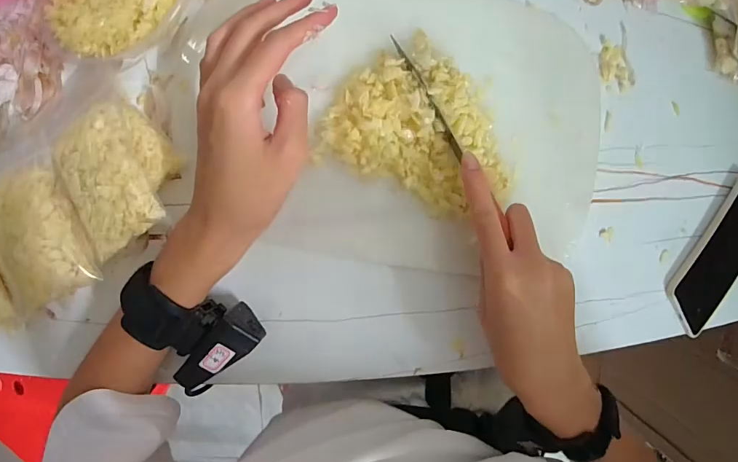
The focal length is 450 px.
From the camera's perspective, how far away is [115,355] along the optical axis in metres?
0.256

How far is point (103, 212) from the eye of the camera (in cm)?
25.0

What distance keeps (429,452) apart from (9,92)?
1.328ft

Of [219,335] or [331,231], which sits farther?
[331,231]

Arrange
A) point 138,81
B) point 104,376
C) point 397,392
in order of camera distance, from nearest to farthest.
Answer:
point 104,376
point 138,81
point 397,392

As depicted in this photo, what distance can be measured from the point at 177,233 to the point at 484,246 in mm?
187

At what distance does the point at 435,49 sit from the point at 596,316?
0.254 m

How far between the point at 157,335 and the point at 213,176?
0.104m

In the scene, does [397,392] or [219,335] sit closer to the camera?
[219,335]

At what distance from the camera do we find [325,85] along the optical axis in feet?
0.965

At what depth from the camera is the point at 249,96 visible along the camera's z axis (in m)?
0.211

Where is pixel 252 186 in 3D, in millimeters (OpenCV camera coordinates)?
(-61, -24, 231)

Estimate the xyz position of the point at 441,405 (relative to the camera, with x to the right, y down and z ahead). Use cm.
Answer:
(6.5, 14.8, 36.2)

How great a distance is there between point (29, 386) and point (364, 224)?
596 mm

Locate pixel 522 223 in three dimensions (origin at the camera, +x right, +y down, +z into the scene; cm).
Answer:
(9.8, -0.5, 27.3)

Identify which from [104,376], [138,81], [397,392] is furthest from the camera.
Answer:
[397,392]

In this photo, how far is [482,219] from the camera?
0.864ft

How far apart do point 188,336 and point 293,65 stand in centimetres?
19.7

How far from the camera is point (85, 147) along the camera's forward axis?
9.52 inches

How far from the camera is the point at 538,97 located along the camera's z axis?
1.030ft

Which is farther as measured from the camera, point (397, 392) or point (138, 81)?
point (397, 392)

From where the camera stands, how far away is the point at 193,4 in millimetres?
278

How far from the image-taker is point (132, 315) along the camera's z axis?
23.9 centimetres
